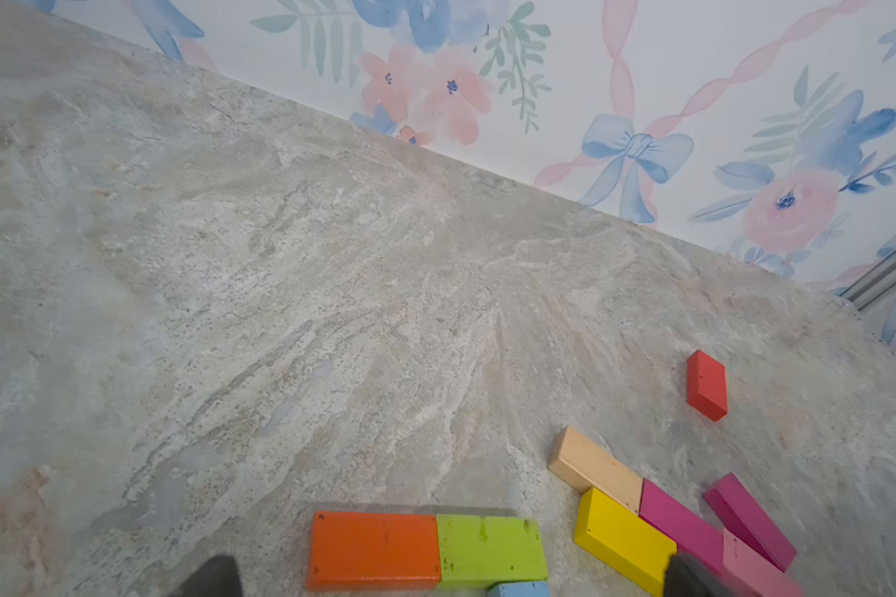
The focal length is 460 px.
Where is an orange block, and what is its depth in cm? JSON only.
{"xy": [374, 551], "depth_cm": 21.0}
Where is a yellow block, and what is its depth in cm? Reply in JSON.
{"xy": [612, 534], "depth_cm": 26.2}
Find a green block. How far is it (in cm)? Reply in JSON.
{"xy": [488, 548], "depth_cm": 23.0}
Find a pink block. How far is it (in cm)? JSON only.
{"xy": [745, 519], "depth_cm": 31.1}
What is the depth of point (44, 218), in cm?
26.9
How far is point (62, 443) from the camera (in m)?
0.204
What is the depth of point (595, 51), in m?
0.473
